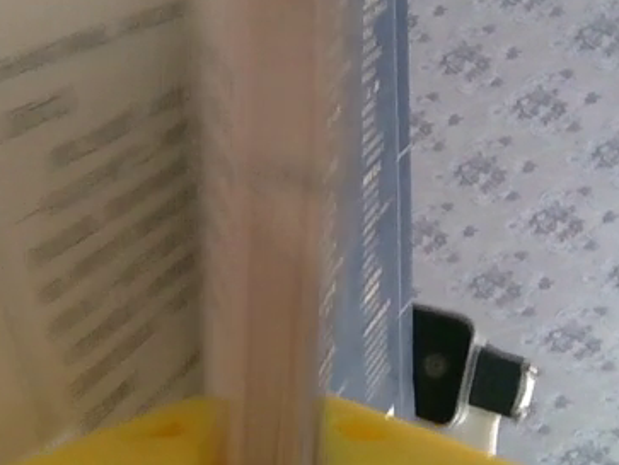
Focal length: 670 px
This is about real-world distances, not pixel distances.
dist the point at (x=563, y=19) to the point at (x=469, y=346): 49.1 cm.
dist the point at (x=566, y=430) to the point at (x=538, y=232): 18.3 cm.
dist the point at (x=364, y=438) to the point at (x=271, y=361): 1.4 cm.
front-most of the point at (x=469, y=346), the point at (x=563, y=19): The point at (x=469, y=346).
